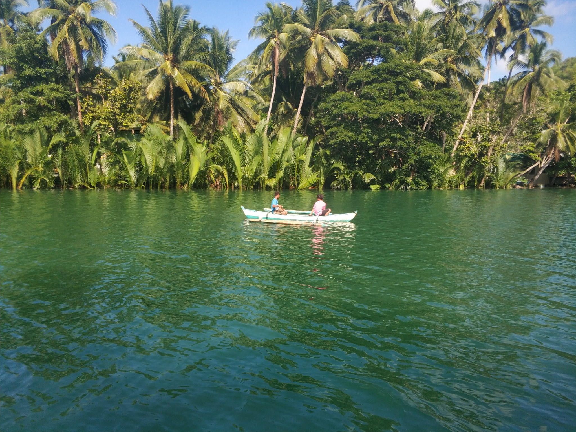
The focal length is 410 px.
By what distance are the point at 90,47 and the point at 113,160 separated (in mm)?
9708

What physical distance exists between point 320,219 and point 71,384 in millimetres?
13144

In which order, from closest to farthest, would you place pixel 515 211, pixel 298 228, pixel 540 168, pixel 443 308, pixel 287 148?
pixel 443 308 → pixel 298 228 → pixel 515 211 → pixel 287 148 → pixel 540 168

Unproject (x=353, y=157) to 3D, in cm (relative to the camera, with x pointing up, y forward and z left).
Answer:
(585, 4119, -653)

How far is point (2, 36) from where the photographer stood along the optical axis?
39.2 m

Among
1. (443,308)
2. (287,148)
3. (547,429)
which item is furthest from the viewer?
(287,148)

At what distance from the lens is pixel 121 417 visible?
4505 mm

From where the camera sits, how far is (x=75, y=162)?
104 ft

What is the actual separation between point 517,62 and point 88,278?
160ft

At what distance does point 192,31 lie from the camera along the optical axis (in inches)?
1409

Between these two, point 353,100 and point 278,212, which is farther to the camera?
point 353,100

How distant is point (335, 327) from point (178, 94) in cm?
3755

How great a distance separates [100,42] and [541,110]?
4615 centimetres

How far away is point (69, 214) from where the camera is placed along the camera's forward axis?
60.3 ft

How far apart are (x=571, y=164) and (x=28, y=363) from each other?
52.6 meters

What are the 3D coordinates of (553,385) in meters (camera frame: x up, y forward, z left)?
(-2.11, 5.17, -3.32)

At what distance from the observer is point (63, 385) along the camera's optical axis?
5.12m

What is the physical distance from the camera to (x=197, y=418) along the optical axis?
451 centimetres

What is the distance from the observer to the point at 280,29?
126 ft

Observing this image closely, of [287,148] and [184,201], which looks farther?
[287,148]

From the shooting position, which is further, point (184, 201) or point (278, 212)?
point (184, 201)

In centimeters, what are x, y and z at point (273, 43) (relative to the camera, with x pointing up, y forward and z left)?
(1552, 3728, 134)

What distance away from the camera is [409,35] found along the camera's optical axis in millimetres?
41402
